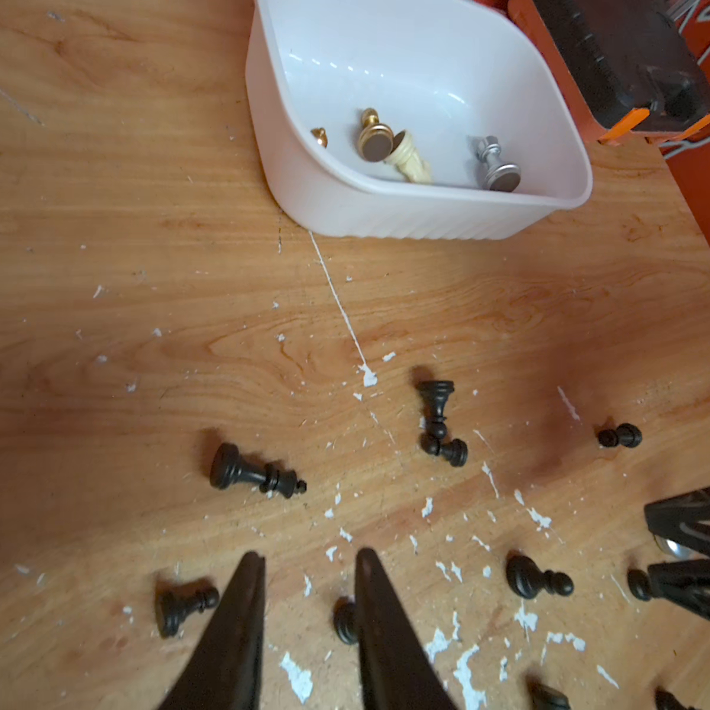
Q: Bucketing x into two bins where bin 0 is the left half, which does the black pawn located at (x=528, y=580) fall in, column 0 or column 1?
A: Column 1.
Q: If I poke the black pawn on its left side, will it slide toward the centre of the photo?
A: No.
